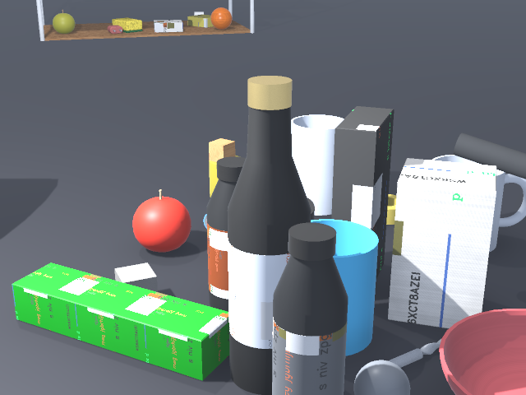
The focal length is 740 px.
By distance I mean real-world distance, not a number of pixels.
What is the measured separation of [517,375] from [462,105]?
2.983 ft

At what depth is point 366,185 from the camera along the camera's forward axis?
2.118 ft

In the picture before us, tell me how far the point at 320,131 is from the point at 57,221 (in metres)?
0.324

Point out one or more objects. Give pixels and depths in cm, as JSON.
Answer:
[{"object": "box", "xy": [125, 319], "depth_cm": 58.5}]

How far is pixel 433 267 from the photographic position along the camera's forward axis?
62.3 cm

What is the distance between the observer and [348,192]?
65.4 centimetres

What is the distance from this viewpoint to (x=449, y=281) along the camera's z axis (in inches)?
24.54

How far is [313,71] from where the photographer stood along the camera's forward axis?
1.713 metres

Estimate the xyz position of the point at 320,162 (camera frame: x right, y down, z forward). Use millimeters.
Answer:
(67, -41, 858)

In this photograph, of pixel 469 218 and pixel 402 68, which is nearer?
pixel 469 218

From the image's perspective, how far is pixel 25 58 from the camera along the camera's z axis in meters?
1.854

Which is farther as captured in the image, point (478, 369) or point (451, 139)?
point (451, 139)

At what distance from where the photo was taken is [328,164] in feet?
2.825

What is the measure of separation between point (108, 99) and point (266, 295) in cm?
100.9

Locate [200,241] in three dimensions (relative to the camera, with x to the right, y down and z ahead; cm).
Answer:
(-6.9, 4.8, 81.0)

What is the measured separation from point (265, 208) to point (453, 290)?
21.5 centimetres

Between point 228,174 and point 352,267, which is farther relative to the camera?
point 228,174

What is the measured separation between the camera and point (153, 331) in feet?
1.883
